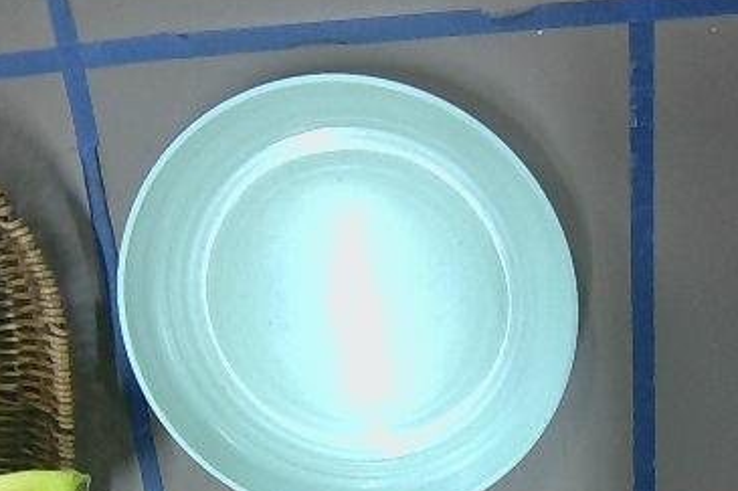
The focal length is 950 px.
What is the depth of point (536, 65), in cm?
38.4
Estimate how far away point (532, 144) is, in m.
0.394
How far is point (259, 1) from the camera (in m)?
0.383
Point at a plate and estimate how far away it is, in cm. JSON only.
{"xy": [350, 283], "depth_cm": 41.2}
